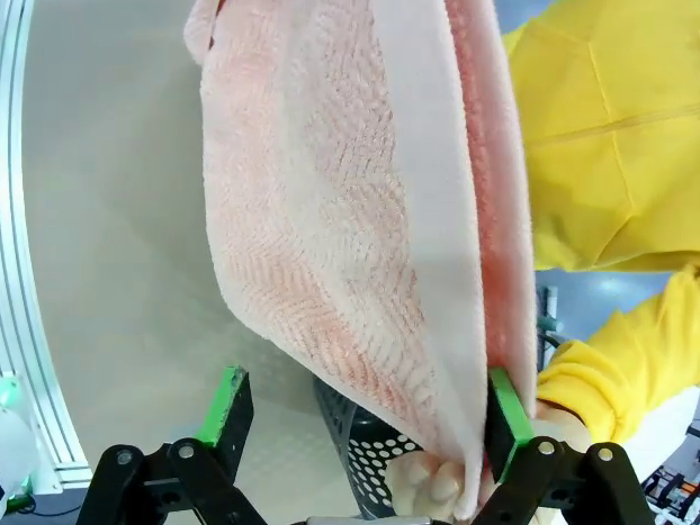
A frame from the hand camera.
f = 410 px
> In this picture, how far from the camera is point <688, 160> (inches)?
I'd estimate 11.3 inches.
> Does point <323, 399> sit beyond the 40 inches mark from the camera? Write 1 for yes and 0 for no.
0
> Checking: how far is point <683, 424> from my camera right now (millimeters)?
That's 1095 millimeters.
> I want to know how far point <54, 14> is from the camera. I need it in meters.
Estimated at 0.363 meters.
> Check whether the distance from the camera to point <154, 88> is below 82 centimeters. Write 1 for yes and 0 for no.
1
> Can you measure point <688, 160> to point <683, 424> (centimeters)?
Around 144.6 centimeters.
